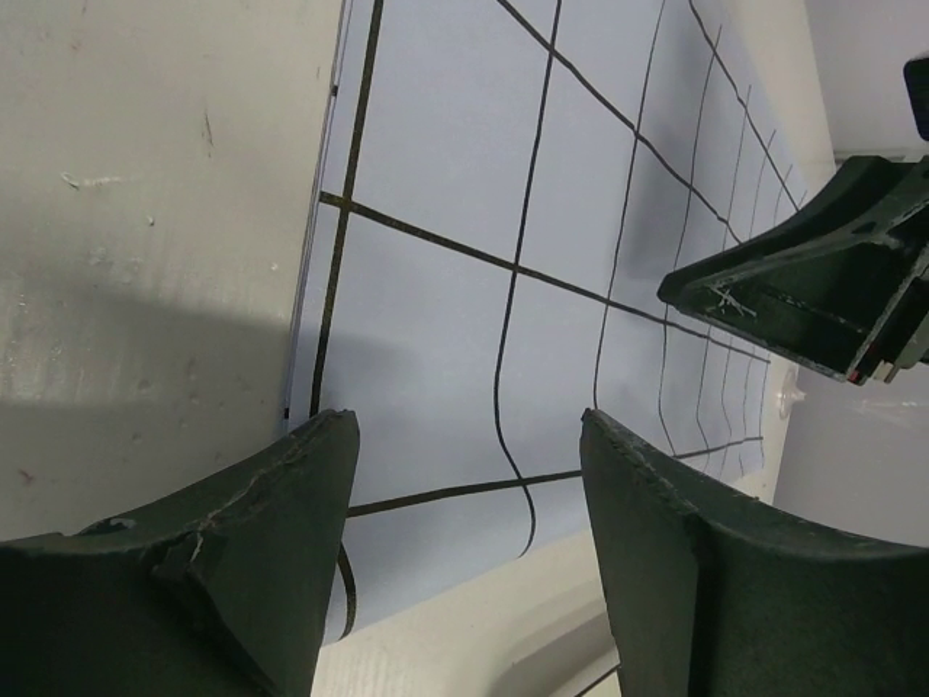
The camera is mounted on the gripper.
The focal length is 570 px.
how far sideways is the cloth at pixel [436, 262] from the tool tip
Left 10 millimetres
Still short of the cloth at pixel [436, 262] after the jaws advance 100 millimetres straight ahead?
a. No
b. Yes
a
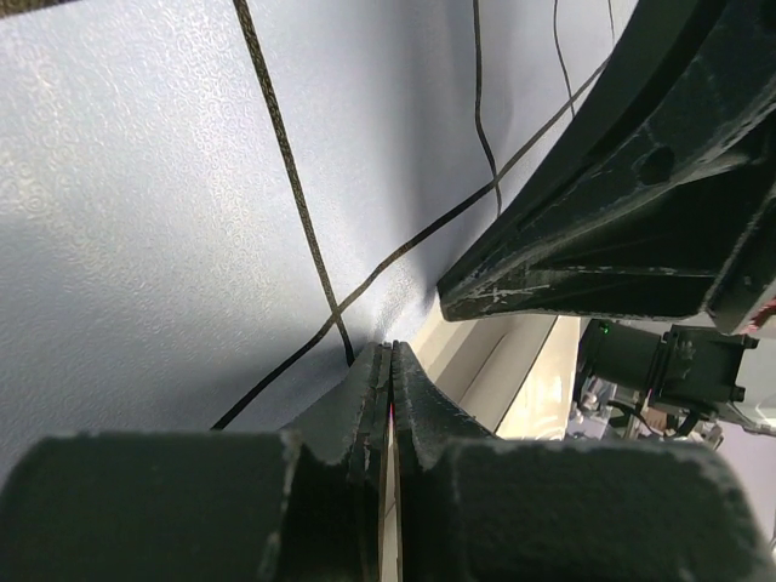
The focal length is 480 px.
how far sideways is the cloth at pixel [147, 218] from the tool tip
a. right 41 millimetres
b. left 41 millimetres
b
